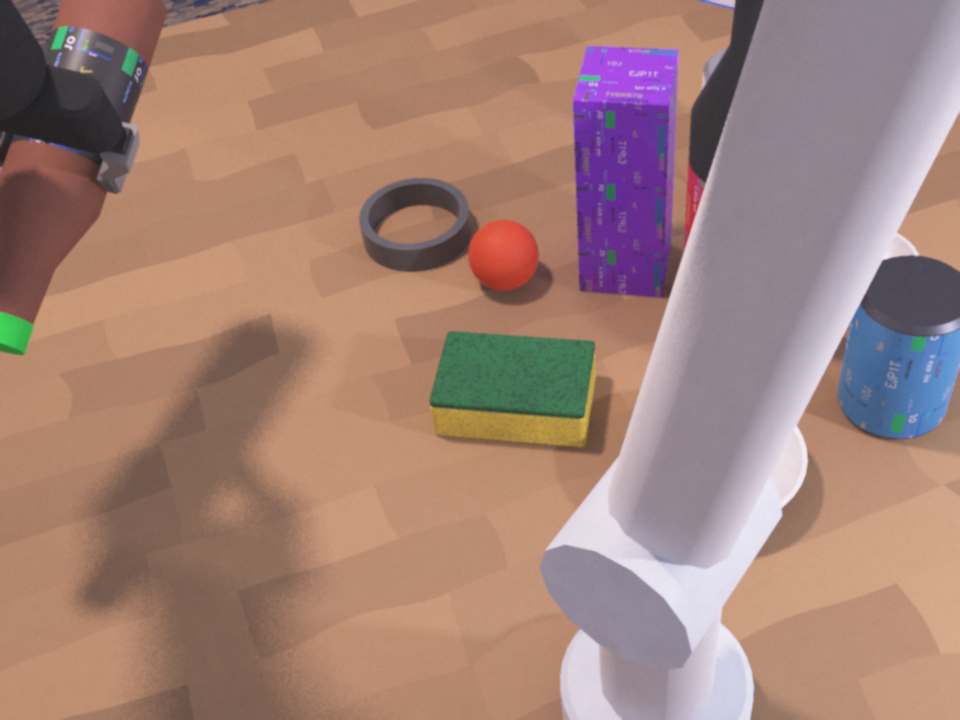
**Question:** Tell which is farther away: the bottle near (x=63, y=177) or pixel (x=463, y=29).
**Answer:** Pixel (x=463, y=29).

**Question:** At what distance from the camera does the ball near (x=503, y=255) appear?
**Answer:** 37.0 inches.

**Question:** I need to know if the can near (x=903, y=349) is closer than 18 inches to the camera.
**Answer:** No.

**Question:** If you stretched a string from the ball near (x=503, y=255) straight to the bottle near (x=63, y=177), how long would it be?
**Answer:** 13.7 inches.

**Question:** Camera-to-pixel (x=942, y=139) range?
**Answer:** 14.0 inches.

**Question:** How far off is pixel (x=567, y=244) from whoever took this picture?
**Answer:** 39.8 inches.

